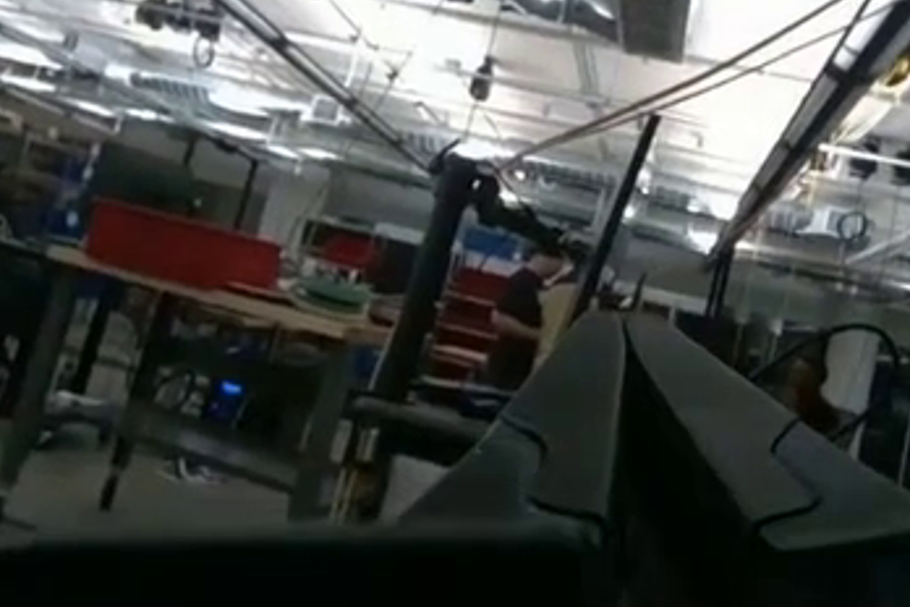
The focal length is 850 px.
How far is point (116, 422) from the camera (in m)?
3.411
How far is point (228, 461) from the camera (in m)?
3.269
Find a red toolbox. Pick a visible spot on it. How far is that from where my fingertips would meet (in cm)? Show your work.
Where the fingertips would meet: pixel (624, 348), depth ≈ 11.0 cm
Red toolbox: pixel (158, 244), depth ≈ 288.8 cm
Forward = object depth - fingertip depth = 288.8 - 11.0 = 277.8 cm
Right of the fingertips ≈ -133.6 cm
Down from the fingertips ≈ 13.4 cm
Total distance = sqrt(forward^2 + right^2 + down^2) = sqrt(277.8^2 + (-133.6)^2 + 13.4^2) = 308.5 cm
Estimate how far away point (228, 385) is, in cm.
347.6
